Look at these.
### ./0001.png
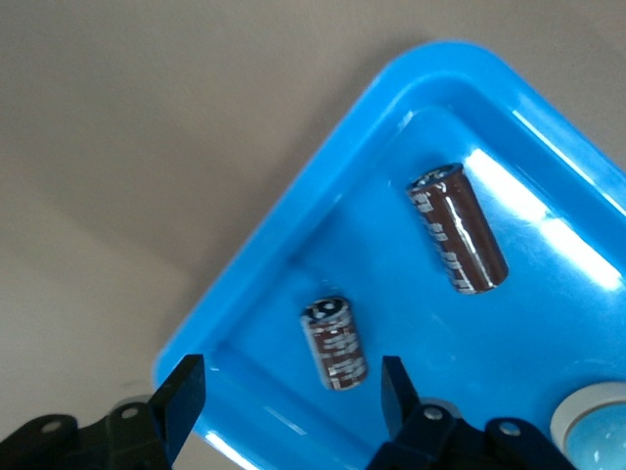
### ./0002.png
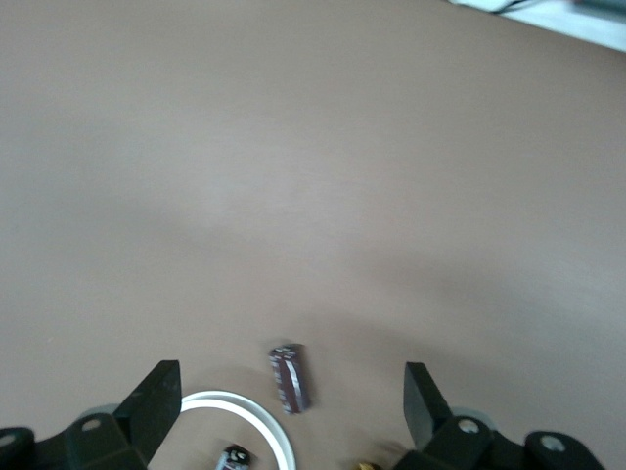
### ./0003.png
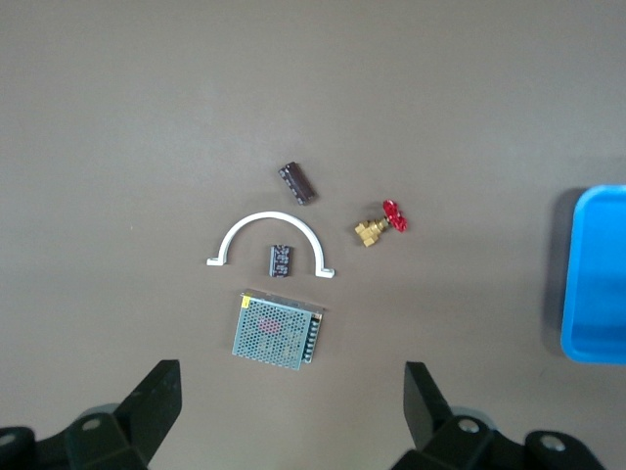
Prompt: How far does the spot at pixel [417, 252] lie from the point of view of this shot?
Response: 59.0 cm

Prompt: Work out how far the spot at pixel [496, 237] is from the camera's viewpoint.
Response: 57.8 cm

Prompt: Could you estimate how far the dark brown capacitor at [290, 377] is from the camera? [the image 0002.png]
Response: 36.7 cm

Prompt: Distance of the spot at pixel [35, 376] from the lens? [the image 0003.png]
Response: 66.6 cm

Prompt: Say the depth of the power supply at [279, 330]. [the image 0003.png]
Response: 58.7 cm

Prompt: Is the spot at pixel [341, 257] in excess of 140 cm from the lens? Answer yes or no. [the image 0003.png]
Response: no

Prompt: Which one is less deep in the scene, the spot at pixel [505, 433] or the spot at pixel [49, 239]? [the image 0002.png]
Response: the spot at pixel [505, 433]

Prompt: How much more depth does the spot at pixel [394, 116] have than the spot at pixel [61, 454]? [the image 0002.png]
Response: 27.1 cm

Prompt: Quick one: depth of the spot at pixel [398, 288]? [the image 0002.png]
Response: 37.3 cm

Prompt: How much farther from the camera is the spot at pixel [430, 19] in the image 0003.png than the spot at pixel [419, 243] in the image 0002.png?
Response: 17.4 cm

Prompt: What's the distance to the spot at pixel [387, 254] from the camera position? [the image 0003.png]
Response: 59.4 cm

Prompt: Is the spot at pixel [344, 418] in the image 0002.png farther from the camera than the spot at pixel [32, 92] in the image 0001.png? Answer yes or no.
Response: yes

